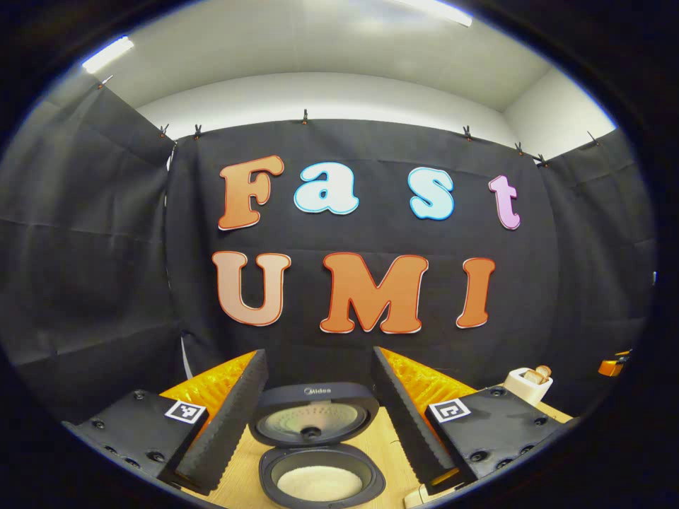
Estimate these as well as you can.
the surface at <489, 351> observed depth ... 69 cm
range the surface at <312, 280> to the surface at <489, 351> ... 80 cm
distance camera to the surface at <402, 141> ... 82 cm
